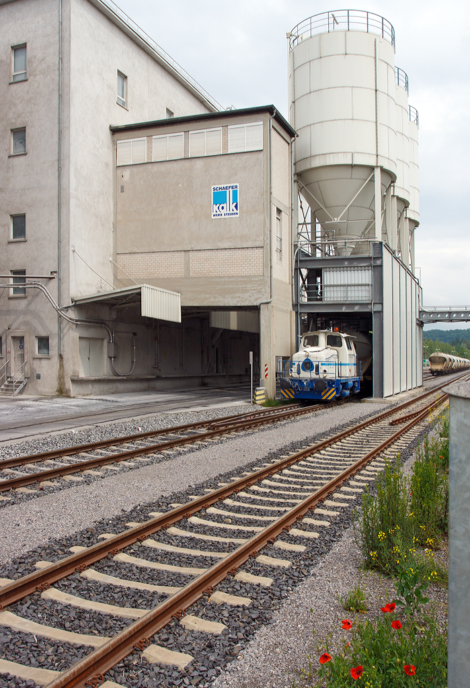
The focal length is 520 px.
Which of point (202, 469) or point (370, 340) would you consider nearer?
point (202, 469)

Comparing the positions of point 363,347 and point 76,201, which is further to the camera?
point 363,347

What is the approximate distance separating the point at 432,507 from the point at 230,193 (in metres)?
19.9

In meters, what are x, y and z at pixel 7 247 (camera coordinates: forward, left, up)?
(24.67, 10.92, 4.62)

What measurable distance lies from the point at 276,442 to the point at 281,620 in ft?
26.4

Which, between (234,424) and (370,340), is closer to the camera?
(234,424)

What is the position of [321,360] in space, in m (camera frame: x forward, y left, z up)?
(20.94, -3.53, -0.67)

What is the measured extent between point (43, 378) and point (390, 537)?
20891 mm

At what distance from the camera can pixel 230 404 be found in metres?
21.3

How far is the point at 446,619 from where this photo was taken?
3789 millimetres

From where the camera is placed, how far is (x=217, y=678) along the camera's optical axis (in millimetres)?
3240

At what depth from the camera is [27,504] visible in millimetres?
6996

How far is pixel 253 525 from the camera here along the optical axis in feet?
20.2

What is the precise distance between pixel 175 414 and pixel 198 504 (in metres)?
10.4

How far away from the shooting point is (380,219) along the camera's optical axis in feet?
83.4

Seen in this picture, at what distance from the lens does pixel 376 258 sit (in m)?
24.0

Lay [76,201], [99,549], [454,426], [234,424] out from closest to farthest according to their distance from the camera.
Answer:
[454,426], [99,549], [234,424], [76,201]

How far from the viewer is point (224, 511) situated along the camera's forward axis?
6.68 m

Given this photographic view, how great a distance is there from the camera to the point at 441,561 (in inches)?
197

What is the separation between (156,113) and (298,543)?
93.1ft

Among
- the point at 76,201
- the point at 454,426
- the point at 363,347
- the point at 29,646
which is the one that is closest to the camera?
the point at 454,426

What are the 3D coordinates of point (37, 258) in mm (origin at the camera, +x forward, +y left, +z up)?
(23875, 9163, 3974)

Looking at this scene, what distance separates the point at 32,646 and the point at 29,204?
77.9ft
